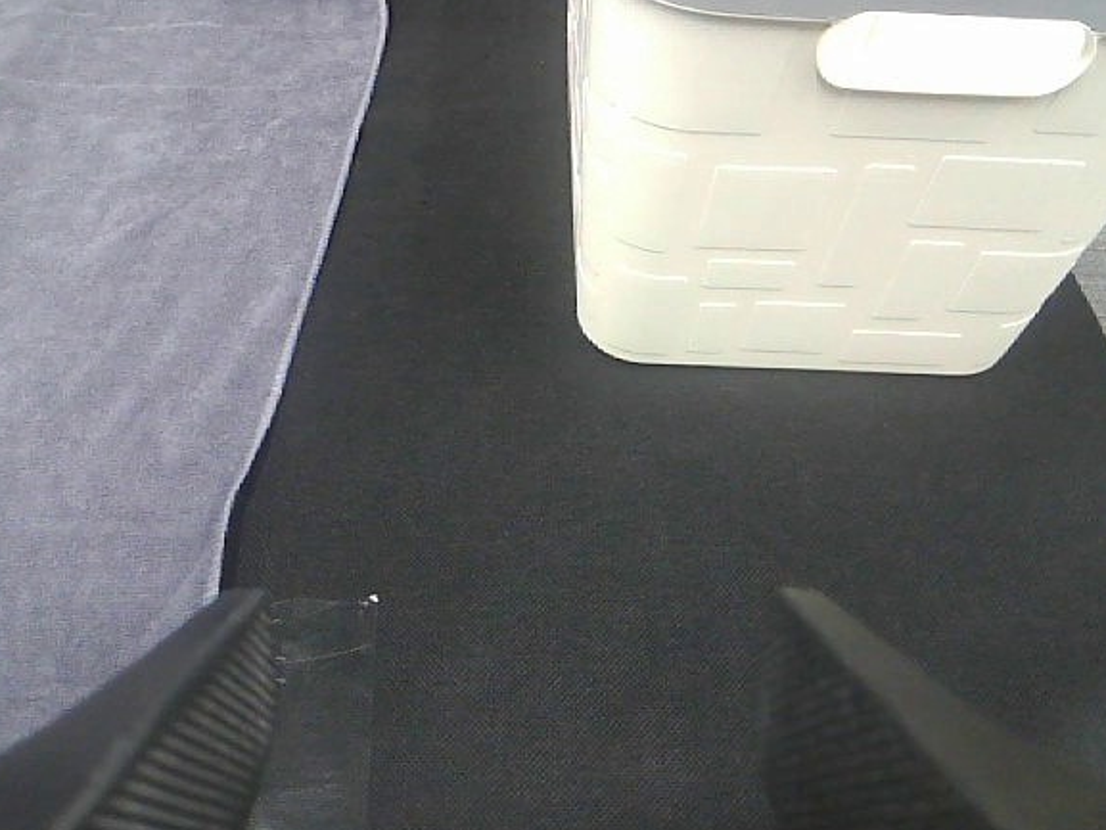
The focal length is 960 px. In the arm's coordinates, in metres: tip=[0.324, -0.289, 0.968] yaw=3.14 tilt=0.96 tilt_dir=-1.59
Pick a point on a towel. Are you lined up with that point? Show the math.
Towel: at (96, 311)
Going straight down, the gripper lands: below the picture
Offset right in the picture ≈ -0.194 m
Offset up in the picture ≈ 0.272 m
Picture right, in the arm's axes = (cos(yaw), sin(yaw)) = (cos(3.14), sin(3.14)) = (-1.000, 0.002)
Picture up, in the arm's axes = (-sin(yaw), cos(yaw)) = (-0.002, -1.000)
Move = offset right × picture right + offset up × picture up = -0.194 × (-1.000, 0.002) + 0.272 × (-0.002, -1.000) = (0.193, -0.272) m
Goal = tip + move = (0.324, -0.289) + (0.193, -0.272) = (0.517, -0.561) m
Distance to move = √(0.193² + (-0.272)²) = 0.334 m
Lined up (within 0.02 m)? 0.334 ≥ 0.02, so no
